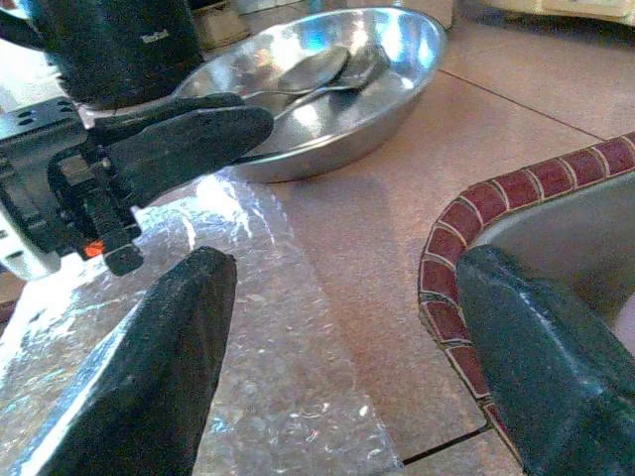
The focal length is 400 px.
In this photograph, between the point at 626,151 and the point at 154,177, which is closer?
the point at 154,177

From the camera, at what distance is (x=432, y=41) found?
0.234 m

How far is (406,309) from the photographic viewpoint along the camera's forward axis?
0.459ft

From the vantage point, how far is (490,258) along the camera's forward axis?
0.089 m

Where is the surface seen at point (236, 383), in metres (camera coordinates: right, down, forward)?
(-0.026, 0.048, 0.129)

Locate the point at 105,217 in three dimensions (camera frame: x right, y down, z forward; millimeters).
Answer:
(-78, -6, 148)

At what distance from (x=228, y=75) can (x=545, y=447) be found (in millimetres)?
280

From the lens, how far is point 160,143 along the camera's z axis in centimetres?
16.0

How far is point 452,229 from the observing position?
0.172 m

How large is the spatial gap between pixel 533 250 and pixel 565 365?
160 millimetres

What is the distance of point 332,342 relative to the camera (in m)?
0.134

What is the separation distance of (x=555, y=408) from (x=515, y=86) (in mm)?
265

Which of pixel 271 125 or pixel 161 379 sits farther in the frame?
pixel 271 125

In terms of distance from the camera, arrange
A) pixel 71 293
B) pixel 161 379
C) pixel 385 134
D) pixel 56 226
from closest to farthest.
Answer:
pixel 161 379 → pixel 56 226 → pixel 71 293 → pixel 385 134

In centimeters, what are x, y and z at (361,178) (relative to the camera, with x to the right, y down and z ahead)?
(2.4, -3.0, 21.3)

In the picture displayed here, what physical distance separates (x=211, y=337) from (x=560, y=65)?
31.8cm

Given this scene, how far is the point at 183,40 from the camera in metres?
0.395

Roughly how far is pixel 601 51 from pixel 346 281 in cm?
28.7

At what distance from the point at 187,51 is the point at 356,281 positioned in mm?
352

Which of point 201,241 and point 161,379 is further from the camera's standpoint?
point 201,241

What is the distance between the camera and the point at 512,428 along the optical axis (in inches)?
3.05

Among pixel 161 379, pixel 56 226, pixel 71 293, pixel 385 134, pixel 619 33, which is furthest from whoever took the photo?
pixel 619 33

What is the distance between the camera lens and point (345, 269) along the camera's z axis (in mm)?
161
